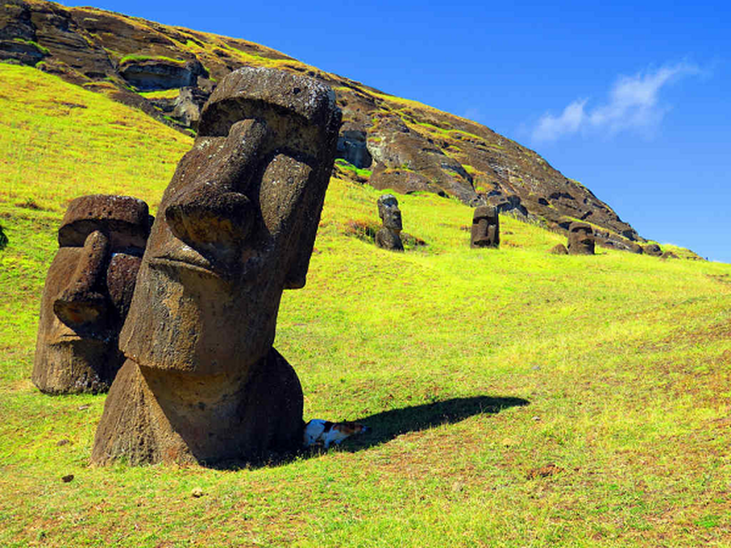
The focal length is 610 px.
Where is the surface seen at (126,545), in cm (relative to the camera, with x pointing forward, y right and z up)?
(449, -176, -199)

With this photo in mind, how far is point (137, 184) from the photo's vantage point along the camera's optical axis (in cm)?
3319

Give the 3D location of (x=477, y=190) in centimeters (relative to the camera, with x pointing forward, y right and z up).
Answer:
(7775, 1420, 1059)

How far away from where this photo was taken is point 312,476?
5.91 meters

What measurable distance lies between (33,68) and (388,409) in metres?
64.7

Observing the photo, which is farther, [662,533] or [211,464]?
[211,464]

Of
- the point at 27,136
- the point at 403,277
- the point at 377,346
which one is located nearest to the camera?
the point at 377,346

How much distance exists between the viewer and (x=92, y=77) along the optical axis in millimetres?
66188

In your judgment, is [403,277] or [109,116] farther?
[109,116]

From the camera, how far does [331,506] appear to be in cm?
505

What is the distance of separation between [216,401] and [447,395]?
3.73 metres

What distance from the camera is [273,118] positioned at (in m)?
7.03

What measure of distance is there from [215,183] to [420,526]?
386 centimetres

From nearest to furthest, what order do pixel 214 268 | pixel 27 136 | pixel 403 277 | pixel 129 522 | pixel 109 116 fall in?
pixel 129 522, pixel 214 268, pixel 403 277, pixel 27 136, pixel 109 116

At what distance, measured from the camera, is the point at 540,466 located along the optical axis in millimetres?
5645

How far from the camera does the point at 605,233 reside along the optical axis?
69625mm

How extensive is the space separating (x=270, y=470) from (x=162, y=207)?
3.15 metres

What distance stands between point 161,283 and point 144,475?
1999mm

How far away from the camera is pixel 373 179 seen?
66.6 meters

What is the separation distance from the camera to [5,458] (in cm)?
749

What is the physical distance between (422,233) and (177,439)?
30291 mm

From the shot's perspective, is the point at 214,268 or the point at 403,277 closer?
the point at 214,268

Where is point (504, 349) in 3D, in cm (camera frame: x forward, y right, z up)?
(1309, 298, -161)
